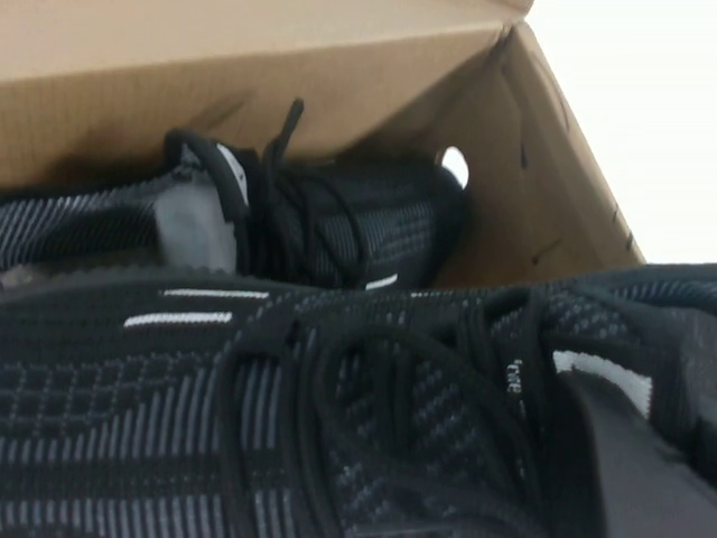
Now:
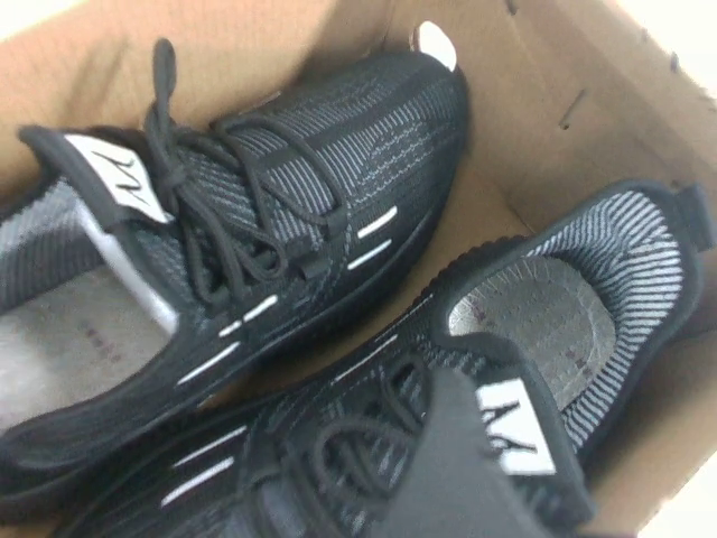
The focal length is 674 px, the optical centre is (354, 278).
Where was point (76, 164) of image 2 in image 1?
[223, 171]
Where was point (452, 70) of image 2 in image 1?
[463, 187]
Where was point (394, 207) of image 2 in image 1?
[396, 275]
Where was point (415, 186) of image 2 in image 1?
[414, 265]
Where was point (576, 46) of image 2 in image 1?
[563, 206]
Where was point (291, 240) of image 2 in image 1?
[322, 274]
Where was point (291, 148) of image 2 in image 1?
[340, 206]
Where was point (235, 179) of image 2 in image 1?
[297, 216]
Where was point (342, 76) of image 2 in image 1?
[384, 165]
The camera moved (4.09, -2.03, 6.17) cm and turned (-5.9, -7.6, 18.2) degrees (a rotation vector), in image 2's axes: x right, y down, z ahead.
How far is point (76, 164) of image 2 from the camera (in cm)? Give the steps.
Same point in image 1: (223, 171)
Lens distortion: small
Corrected for the turn = (223, 171) rotated by (5.9, 7.6, -18.2) degrees = (273, 135)
Disparity in x = 273 - 76 = 197 px
Pixels from centre = 273 - 354 = -81 px
Depth = (focal length · move right - pixels from centre · move ahead) / disparity = (674 · 4.09 - (-81) · 6.17) / 197 = (2756.66 - (-499.77)) / 197 = 3256.43 / 197 = 16.5 cm
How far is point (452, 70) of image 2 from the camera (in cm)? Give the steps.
Same point in image 1: (463, 187)
Lens distortion: small
Corrected for the turn = (463, 187) rotated by (5.9, 7.6, -18.2) degrees = (512, 67)
Disparity in x = 512 - 452 = 60 px
Pixels from centre = 512 - 354 = 158 px
Depth = (focal length · move right - pixels from centre · move ahead) / disparity = (674 · 4.09 - 158 · 6.17) / 60 = (2756.66 - 974.86) / 60 = 1781.8 / 60 = 29.7 cm
